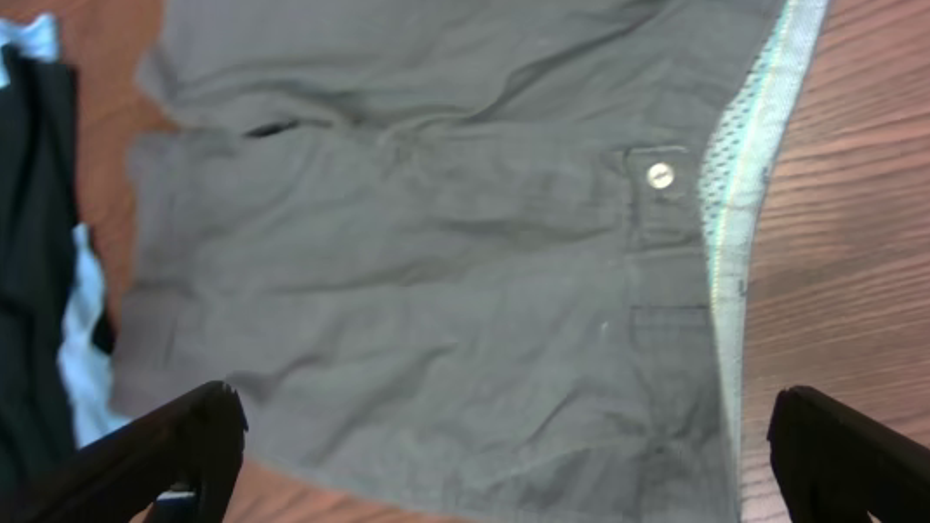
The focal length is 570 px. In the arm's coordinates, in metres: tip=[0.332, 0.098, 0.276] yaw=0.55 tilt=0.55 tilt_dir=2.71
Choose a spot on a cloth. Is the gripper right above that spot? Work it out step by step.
Cloth: at (419, 244)
Going straight down, the gripper lands at: (650, 271)
Offset right in the image ≈ -0.168 m
Offset up in the image ≈ 0.014 m
Image right, in the arm's axes = (cos(yaw), sin(yaw)) = (cos(0.55), sin(0.55)) = (0.853, 0.523)
Image up, in the arm's axes = (-sin(yaw), cos(yaw)) = (-0.523, 0.853)
Move = offset right × image right + offset up × image up = -0.168 × (0.853, 0.523) + 0.014 × (-0.523, 0.853) = (-0.151, -0.076) m
New position = tip + move = (0.332, 0.098) + (-0.151, -0.076) = (0.181, 0.022) m
Distance to move = √((-0.151)² + (-0.076)²) = 0.169 m
Lined up (within 0.02 m)? 0.169 ≥ 0.02, so no
